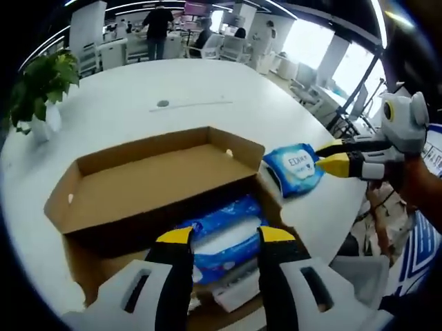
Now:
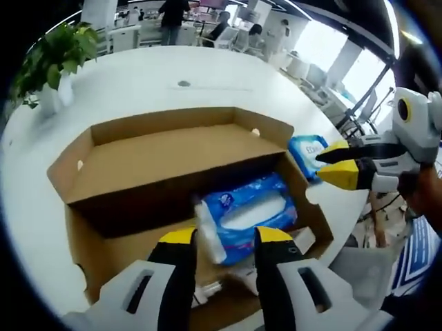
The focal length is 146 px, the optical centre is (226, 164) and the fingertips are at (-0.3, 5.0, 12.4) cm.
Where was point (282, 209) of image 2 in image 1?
[253, 234]
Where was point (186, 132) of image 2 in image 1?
[165, 158]
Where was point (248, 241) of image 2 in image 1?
[219, 264]
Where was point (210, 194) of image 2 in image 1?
[184, 221]
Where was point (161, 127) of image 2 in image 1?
[140, 155]
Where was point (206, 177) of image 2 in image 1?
[180, 207]
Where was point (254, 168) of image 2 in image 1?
[227, 192]
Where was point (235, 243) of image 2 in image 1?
[208, 266]
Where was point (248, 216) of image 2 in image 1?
[219, 241]
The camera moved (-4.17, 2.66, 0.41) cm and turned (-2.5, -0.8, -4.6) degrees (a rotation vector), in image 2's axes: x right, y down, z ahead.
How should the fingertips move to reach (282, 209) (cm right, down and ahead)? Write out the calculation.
Match in image 1: (253, 234)
Lens distortion: too large to triangulate
Depth ≈ 18.8 cm
Right of the camera ≈ 7.9 cm
Down from the camera ≈ 6.3 cm
From the fingertips = (right, down, depth) − fingertips = (7.9, 6.3, 18.8) − (-0.3, 5.0, 12.4) = (8.2, 1.3, 6.4) cm
If I closed now, would that point be between the fingertips? no
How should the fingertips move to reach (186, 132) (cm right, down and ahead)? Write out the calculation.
Match in image 1: (165, 158)
Lens distortion: too large to triangulate
Depth ≈ 24.9 cm
Right of the camera ≈ -7.1 cm
Down from the camera ≈ -5.6 cm
From the fingertips = (right, down, depth) − fingertips = (-7.1, -5.6, 24.9) − (-0.3, 5.0, 12.4) = (-6.8, -10.6, 12.5) cm
If I closed now, would that point be between the fingertips? no
